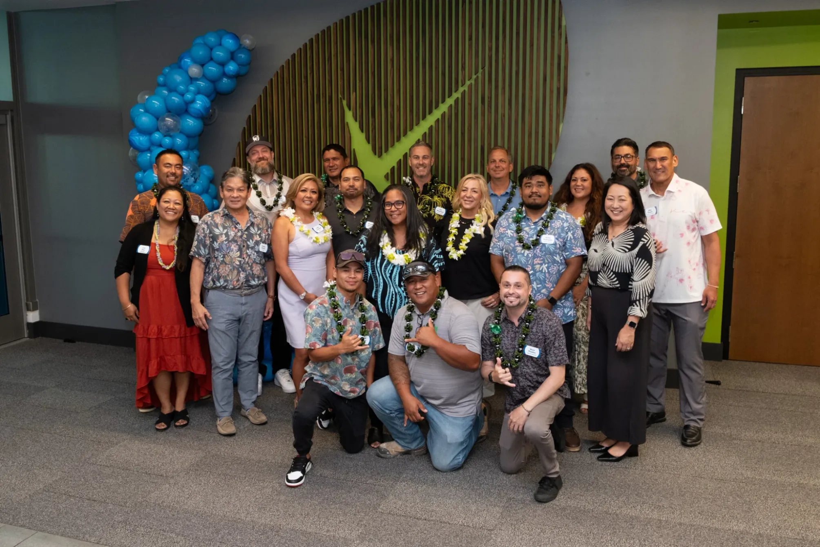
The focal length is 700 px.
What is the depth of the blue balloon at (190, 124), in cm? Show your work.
Edge pixels: (180, 124), (203, 124)
True size ≈ 17.6 cm
Apparent size = 203 - 180 = 23 px
Distance from the camera = focal length * true size / apparent size = 700 * 17.6 / 23 = 535.7 cm
